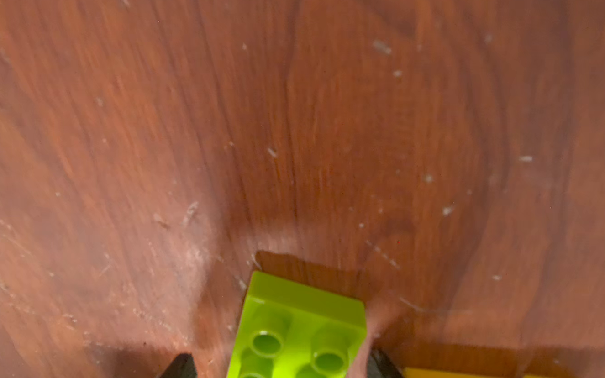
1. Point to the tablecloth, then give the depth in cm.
not in the image
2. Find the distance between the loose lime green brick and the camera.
8.2 cm
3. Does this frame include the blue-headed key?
nope
